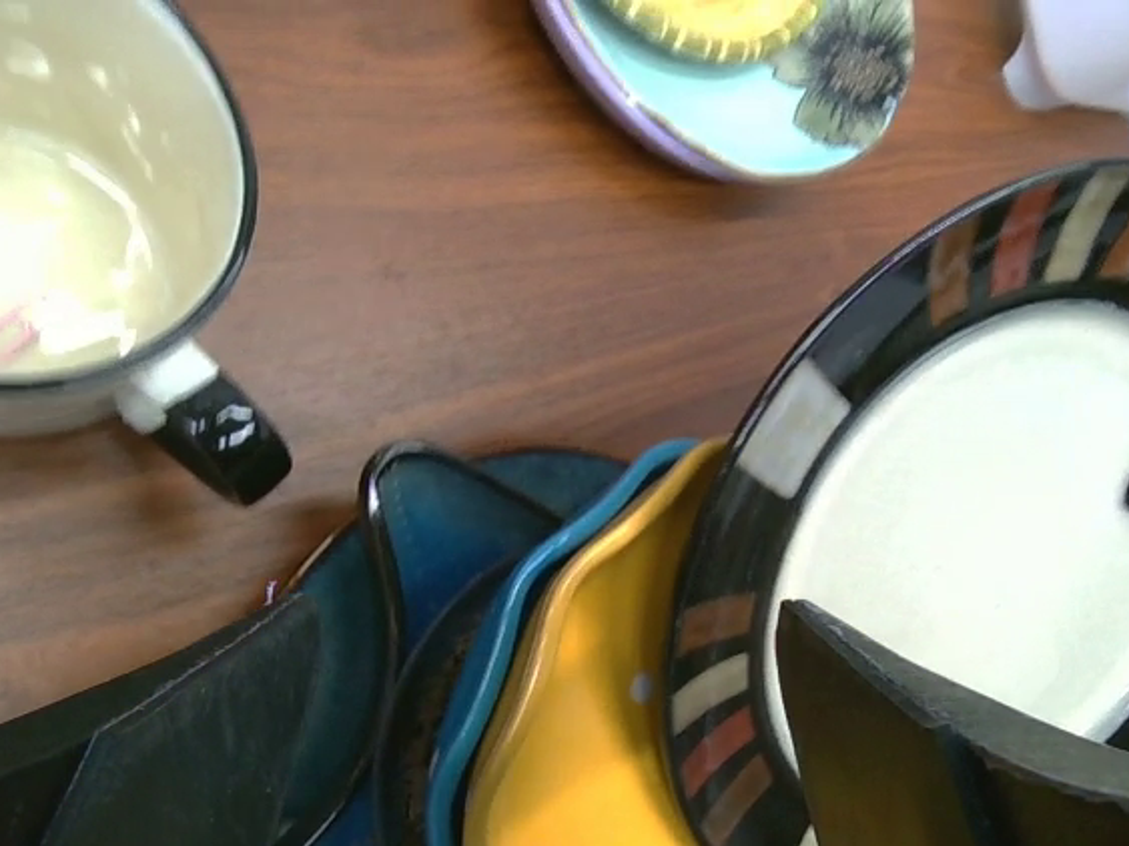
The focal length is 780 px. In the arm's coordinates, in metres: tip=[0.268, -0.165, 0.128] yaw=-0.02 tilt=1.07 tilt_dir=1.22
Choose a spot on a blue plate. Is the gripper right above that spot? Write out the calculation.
Blue plate: at (478, 690)
Spot straight below the gripper: (476, 612)
Error right in the picture: about -0.003 m
Error up in the picture: about -0.016 m
Picture right, in the arm's axes = (cos(yaw), sin(yaw)) = (cos(-0.02), sin(-0.02)) = (1.000, -0.020)
Picture up, in the arm's axes = (-sin(yaw), cos(yaw)) = (0.020, 1.000)
Move = error right * picture right + error up * picture up = -0.003 * (1.000, -0.020) + (-0.016) * (0.020, 1.000) = (-0.003, -0.016) m
Target = tip + move = (0.268, -0.165) + (-0.003, -0.016) = (0.265, -0.181) m
Distance to move = sqrt((-0.003)^2 + (-0.016)^2) = 0.016 m
Lined up (within 0.02 m)? 0.016 < 0.02, so yes
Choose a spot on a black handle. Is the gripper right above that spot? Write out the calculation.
Black handle: at (213, 432)
Spot straight below the gripper: (476, 612)
Error right in the picture: about -0.056 m
Error up in the picture: about 0.036 m
Picture right, in the arm's axes = (cos(yaw), sin(yaw)) = (cos(-0.02), sin(-0.02)) = (1.000, -0.020)
Picture up, in the arm's axes = (-sin(yaw), cos(yaw)) = (0.020, 1.000)
Move = error right * picture right + error up * picture up = -0.056 * (1.000, -0.020) + 0.036 * (0.020, 1.000) = (-0.055, 0.037) m
Target = tip + move = (0.268, -0.165) + (-0.055, 0.037) = (0.213, -0.128) m
Distance to move = sqrt((-0.055)^2 + 0.037^2) = 0.066 m
Lined up (within 0.02 m)? 0.066 >= 0.02, so no
